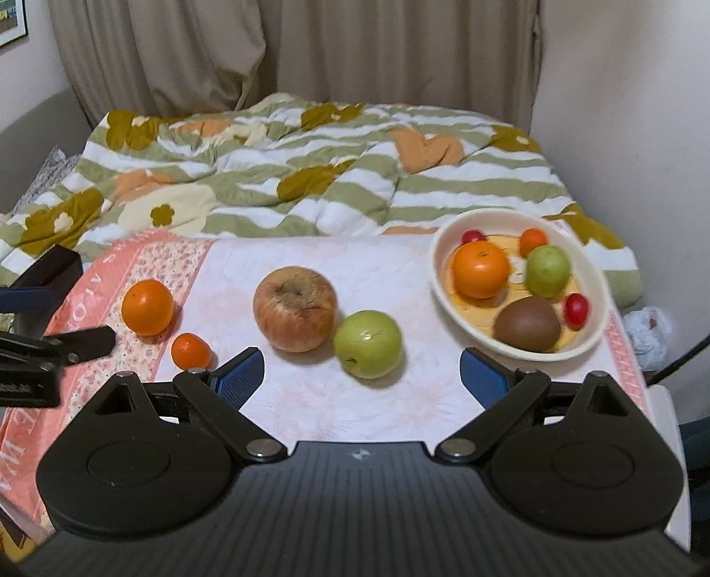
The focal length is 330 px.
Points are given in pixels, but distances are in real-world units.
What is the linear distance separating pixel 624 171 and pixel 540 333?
78.0 centimetres

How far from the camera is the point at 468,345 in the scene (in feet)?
0.925

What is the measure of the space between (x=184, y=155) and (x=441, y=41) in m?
1.064

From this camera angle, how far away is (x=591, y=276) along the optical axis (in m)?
0.299

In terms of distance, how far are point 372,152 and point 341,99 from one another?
0.690 meters

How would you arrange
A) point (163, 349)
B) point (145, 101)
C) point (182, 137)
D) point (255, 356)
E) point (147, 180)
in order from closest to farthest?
1. point (255, 356)
2. point (163, 349)
3. point (147, 180)
4. point (182, 137)
5. point (145, 101)

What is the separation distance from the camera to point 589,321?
0.271 meters

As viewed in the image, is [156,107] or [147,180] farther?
[156,107]

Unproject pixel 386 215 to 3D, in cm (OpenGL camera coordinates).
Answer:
(6.0, 12.4, -71.3)

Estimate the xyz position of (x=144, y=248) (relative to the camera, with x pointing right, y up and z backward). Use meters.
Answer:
(-0.289, 0.032, -0.379)

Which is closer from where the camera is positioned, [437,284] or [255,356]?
[255,356]

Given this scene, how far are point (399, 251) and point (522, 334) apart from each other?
6.54 inches

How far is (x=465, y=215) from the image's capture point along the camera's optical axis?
0.352 m

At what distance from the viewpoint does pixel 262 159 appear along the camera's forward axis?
2.785 feet

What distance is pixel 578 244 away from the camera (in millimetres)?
321

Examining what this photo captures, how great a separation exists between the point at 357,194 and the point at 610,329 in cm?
54.3

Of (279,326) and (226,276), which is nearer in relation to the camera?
(279,326)

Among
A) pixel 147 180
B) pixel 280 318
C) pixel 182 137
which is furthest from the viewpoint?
pixel 182 137

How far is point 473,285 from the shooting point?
288 millimetres

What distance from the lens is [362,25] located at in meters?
1.043

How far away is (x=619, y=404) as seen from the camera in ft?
0.202

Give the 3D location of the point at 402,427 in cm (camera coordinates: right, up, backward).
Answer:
(3.4, -11.9, -23.4)

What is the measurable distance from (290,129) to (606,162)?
1018 millimetres
